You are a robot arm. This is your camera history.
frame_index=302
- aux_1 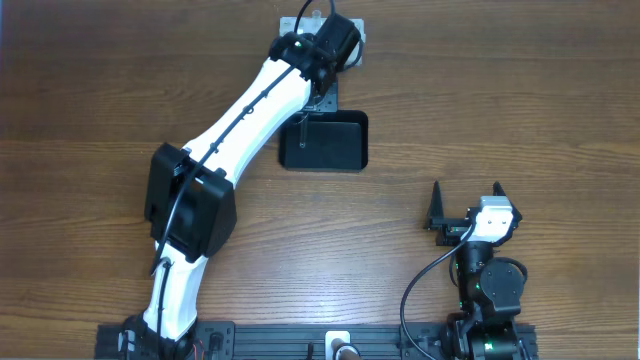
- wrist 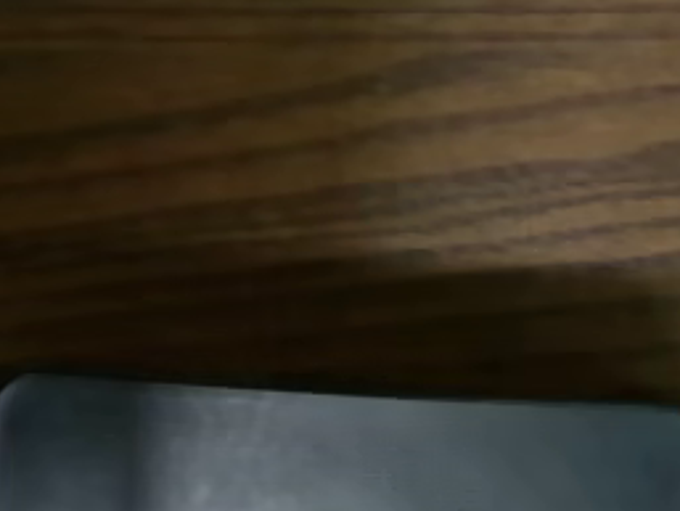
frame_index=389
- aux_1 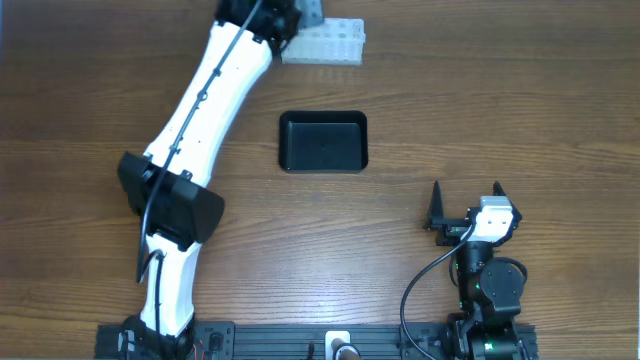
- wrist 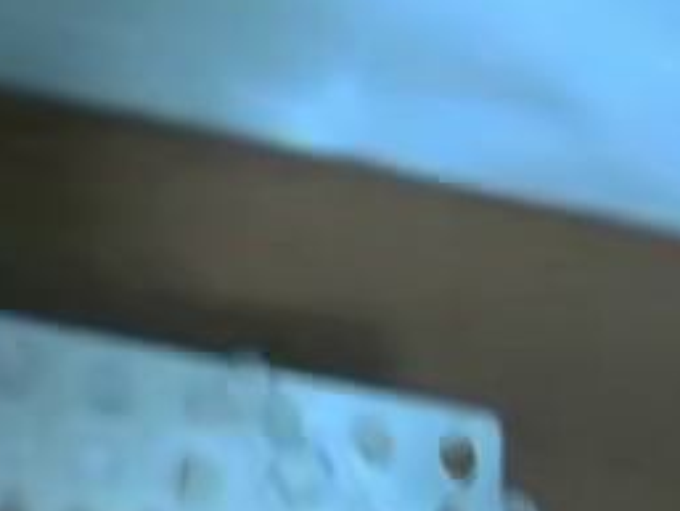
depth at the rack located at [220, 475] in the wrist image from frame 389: 27 centimetres
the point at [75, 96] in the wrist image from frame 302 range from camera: 19 centimetres
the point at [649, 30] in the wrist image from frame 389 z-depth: 36 centimetres
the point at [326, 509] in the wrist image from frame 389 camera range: 28 centimetres
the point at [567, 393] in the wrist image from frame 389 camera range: 43 centimetres
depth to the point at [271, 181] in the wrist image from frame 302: 19 centimetres
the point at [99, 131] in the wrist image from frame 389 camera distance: 38 centimetres
